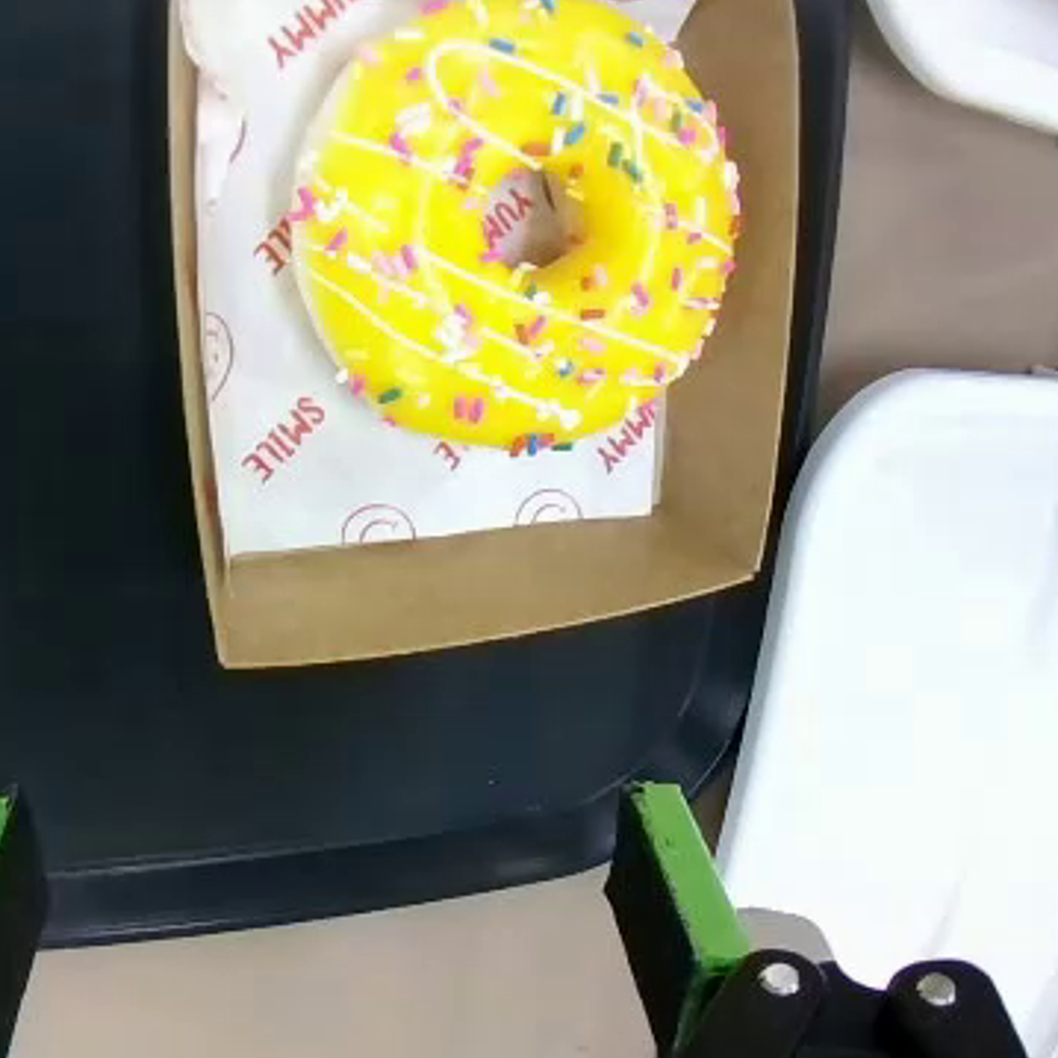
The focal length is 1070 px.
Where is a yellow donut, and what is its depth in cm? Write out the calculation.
Position in the image: (464, 346)
Opposite edges: (442, 436), (587, 0)
Apparent size = sqrt((587 - 442)**2 + (436 - 0)**2) = 459 px
True size ~ 9.1 cm
Distance = focal length * true size / apparent size = 1070 * 9.1 / 459 = 21.2 cm
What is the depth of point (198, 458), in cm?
19.6
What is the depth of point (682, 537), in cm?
25.6
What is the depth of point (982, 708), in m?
0.34
